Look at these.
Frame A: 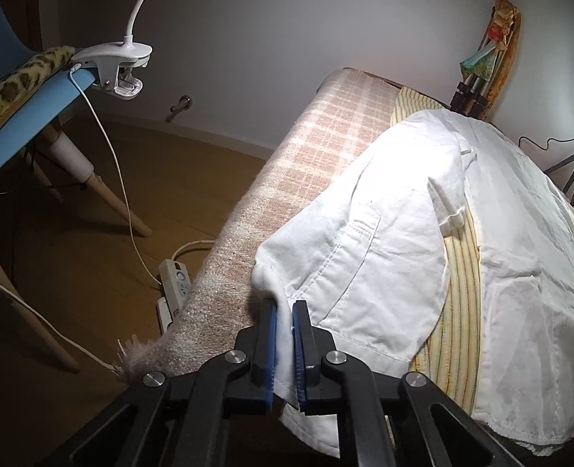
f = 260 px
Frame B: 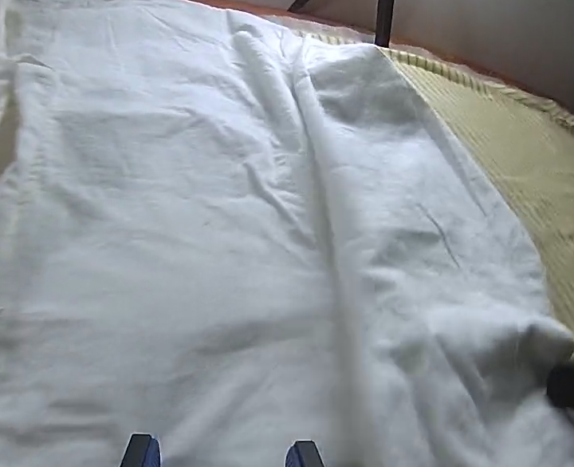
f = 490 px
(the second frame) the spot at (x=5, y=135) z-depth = 173 mm
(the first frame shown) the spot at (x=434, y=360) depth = 118 mm
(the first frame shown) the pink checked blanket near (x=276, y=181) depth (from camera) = 192 mm
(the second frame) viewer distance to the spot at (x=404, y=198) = 238 mm
